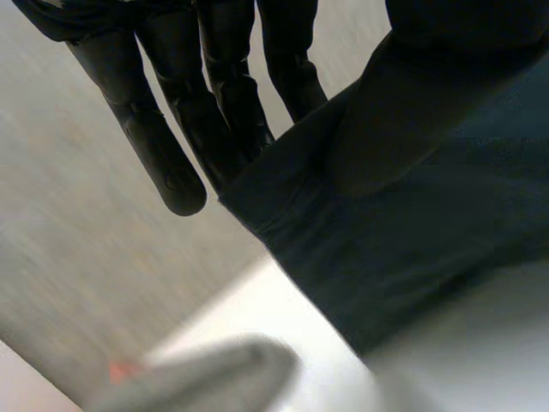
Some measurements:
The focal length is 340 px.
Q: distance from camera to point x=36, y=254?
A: 23.1 inches.
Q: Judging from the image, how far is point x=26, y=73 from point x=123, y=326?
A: 18.6 inches.
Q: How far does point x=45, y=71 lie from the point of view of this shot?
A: 22.1 inches.
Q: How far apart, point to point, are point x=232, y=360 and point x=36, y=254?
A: 17.5 inches.
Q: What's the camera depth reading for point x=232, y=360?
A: 14.2 inches.
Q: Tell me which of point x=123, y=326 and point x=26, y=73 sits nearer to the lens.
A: Point x=26, y=73.
